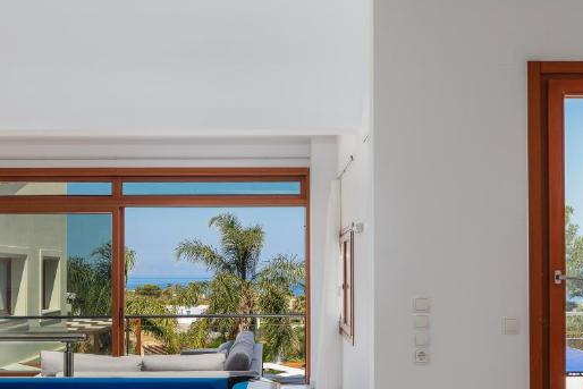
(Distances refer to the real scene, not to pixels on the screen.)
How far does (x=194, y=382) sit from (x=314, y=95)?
3893mm

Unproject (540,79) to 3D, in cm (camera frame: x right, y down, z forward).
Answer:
(119, -55, 383)

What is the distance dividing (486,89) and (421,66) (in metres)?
0.33

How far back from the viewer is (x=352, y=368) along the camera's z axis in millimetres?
6718

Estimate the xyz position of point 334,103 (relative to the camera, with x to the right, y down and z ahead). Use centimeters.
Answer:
(34, -73, 649)

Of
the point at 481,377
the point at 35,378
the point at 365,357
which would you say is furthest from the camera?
the point at 365,357

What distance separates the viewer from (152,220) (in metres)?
9.12

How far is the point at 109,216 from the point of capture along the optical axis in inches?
358

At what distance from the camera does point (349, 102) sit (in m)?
6.49

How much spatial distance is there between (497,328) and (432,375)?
0.38 meters

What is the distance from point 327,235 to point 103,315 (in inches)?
111

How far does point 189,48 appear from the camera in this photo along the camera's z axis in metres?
6.19

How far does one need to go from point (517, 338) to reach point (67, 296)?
649 centimetres

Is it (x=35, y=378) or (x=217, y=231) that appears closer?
(x=35, y=378)

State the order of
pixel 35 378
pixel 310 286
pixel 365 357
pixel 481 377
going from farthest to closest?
pixel 310 286
pixel 365 357
pixel 481 377
pixel 35 378

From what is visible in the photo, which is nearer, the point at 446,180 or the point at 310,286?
the point at 446,180

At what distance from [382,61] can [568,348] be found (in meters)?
1.63

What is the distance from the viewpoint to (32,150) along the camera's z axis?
905cm

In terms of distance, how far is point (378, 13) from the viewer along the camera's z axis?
3.83 metres

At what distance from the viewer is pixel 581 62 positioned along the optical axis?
150 inches

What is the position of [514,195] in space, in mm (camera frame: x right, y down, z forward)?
(1057, 6, 3793)

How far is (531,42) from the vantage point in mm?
3839

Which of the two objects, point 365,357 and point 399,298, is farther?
point 365,357
